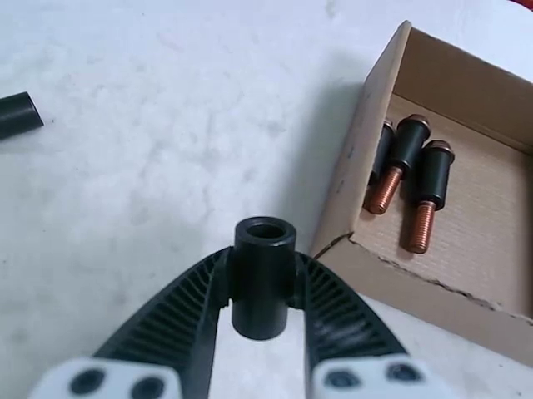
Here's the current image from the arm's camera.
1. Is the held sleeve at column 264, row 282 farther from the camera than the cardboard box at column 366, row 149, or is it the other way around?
the cardboard box
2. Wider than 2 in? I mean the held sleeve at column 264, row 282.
no
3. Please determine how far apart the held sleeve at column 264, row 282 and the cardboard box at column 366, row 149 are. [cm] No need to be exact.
9 cm
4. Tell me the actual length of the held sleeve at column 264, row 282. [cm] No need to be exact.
4 cm
